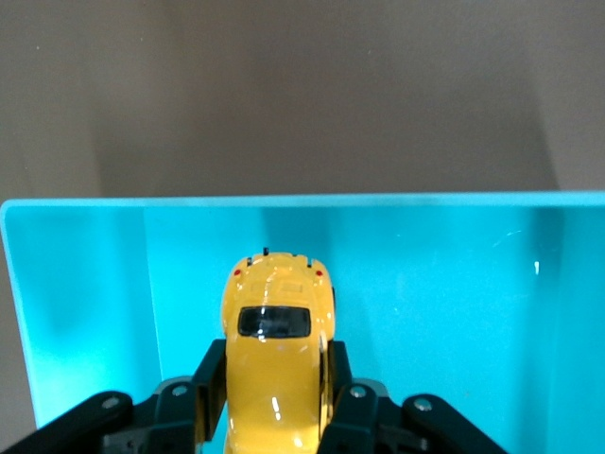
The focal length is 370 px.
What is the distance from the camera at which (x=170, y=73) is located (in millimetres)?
279

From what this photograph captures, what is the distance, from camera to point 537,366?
0.693 ft

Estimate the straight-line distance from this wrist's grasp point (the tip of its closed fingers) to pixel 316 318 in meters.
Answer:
0.041

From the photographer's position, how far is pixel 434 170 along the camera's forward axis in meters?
0.218

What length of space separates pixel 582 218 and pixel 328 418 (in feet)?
0.533

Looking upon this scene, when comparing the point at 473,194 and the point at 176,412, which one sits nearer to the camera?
the point at 176,412

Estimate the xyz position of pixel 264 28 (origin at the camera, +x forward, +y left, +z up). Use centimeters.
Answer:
(24.4, 2.7, 13.4)

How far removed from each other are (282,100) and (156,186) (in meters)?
0.132

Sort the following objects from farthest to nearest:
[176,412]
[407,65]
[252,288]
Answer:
[407,65] → [252,288] → [176,412]

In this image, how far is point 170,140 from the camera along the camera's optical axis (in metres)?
0.290

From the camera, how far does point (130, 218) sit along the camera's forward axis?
30.7 centimetres

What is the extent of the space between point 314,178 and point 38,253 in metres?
0.192

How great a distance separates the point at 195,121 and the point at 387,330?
8.13 inches

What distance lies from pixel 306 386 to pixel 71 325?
213 mm

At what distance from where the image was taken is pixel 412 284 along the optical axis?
232mm

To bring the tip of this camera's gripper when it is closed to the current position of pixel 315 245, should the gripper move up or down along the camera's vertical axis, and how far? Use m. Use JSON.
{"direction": "up", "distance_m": 0.048}

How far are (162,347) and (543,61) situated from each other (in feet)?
1.134

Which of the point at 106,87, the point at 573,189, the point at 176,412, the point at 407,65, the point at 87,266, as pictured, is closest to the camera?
the point at 176,412

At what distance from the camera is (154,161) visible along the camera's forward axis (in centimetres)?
30.0

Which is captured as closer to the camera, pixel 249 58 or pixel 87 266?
pixel 249 58

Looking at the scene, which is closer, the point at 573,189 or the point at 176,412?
the point at 176,412

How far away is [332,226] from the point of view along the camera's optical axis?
24.7 cm

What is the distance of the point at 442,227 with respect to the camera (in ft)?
0.719

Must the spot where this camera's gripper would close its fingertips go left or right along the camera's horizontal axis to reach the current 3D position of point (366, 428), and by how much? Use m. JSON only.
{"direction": "right", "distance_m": 0.027}

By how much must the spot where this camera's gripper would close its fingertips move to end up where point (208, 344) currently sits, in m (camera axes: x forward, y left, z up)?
(0.142, 0.070, -0.038)

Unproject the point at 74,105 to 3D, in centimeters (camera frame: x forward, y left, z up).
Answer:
(32.5, 20.7, 11.0)

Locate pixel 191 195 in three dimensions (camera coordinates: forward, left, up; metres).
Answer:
(0.291, 0.090, 0.026)
